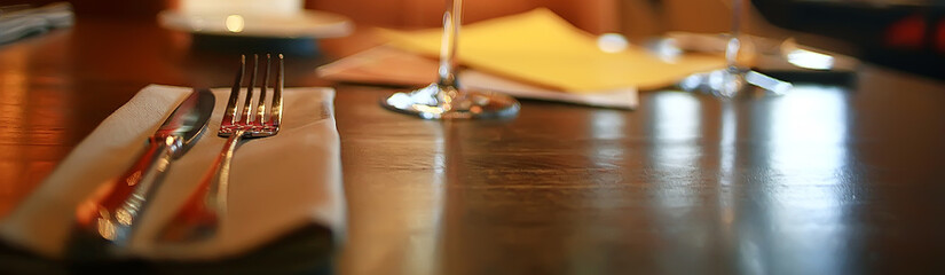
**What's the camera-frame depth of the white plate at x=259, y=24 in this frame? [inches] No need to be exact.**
45 in.

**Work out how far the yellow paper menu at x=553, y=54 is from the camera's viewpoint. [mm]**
1042 mm.

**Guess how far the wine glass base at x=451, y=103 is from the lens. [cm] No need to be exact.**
79 cm.

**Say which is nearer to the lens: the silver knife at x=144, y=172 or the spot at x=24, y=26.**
The silver knife at x=144, y=172.

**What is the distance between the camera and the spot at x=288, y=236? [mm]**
484 mm.

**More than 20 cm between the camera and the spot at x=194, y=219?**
Yep.

